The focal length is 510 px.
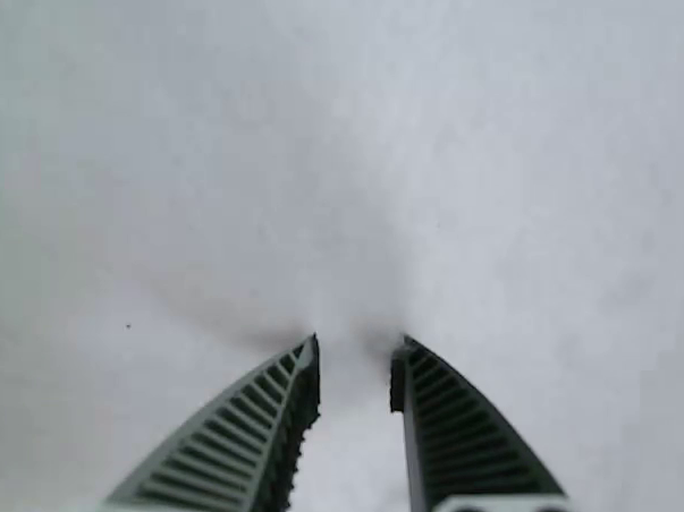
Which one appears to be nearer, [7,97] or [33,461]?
[7,97]

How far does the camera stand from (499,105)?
10.9cm

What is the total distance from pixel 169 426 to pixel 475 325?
0.080 metres

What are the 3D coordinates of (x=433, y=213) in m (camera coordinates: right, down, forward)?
(0.021, -0.010, 0.115)

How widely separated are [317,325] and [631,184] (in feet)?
0.256

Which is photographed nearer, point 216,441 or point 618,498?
point 216,441

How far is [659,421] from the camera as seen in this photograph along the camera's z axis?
13.1 centimetres

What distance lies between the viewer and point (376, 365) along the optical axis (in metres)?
0.125

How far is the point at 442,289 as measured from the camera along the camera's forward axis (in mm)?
120

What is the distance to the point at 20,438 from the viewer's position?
0.130 meters

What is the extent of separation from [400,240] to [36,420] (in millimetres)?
100

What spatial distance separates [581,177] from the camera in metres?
0.113

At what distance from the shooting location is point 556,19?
0.104m

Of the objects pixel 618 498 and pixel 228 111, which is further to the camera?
pixel 618 498

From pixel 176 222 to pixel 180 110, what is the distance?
2.4 cm

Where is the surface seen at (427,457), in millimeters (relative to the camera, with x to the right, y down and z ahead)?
(15, 35, 90)

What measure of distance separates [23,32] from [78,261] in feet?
0.158

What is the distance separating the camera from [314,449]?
13.2 cm

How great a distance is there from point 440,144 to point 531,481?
2.67 inches

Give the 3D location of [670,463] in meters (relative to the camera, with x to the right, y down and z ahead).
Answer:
(0.087, 0.055, 0.134)

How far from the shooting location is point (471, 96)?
10.8cm
